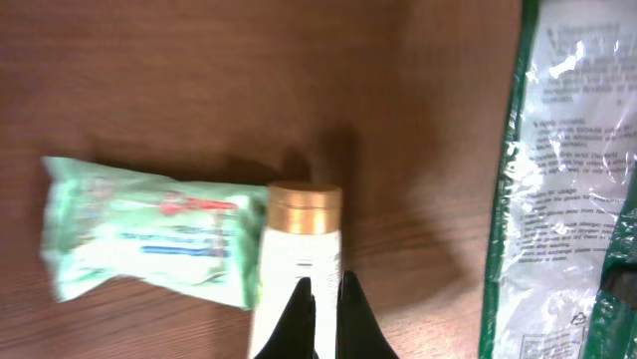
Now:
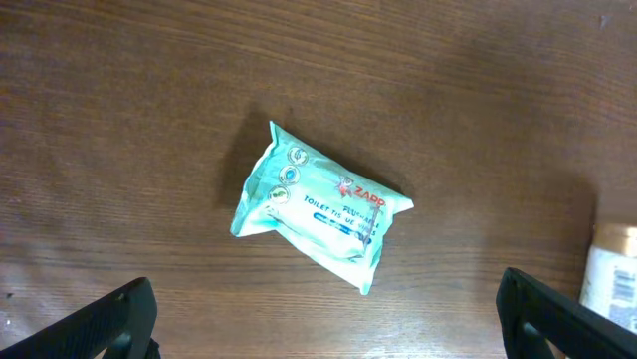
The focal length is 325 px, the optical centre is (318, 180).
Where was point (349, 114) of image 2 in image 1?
[164, 111]
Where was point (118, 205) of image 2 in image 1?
out of view
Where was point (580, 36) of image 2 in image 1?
out of view
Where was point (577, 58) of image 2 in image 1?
out of view
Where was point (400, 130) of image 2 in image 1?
[234, 113]
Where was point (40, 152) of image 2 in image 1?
out of view
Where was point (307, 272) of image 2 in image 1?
[170, 303]
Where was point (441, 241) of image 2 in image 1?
hidden
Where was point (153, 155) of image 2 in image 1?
out of view
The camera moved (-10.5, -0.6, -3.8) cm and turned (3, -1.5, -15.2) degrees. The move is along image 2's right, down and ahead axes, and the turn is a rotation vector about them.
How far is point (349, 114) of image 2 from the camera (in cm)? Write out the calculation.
Same point in image 1: (164, 111)
Lens distortion: small
With the camera's turn undone = (164, 111) rotated by (-3, 1.5, 15.2) degrees = (197, 93)
Disparity in x = 197 - 349 = -152 px
Pixels from centre = 197 - 318 = -121 px
Depth = (focal length × move right - pixels from centre × move ahead) / disparity = (325 × (-10.5) - (-121) × (-3.8)) / (-152) = (-3412.5 - 459.8) / (-152) = -3872.3 / (-152) = 25.5 cm
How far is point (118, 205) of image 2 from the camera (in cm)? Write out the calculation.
Same point in image 1: out of view, so can't triangulate
Estimated depth ≈ 22.6 cm
